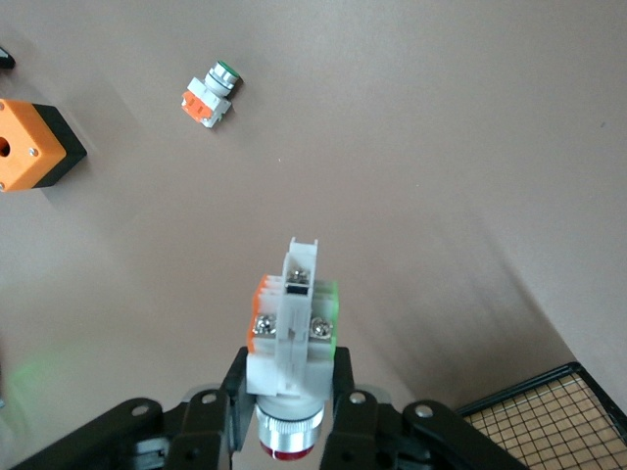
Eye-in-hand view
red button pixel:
(290, 324)
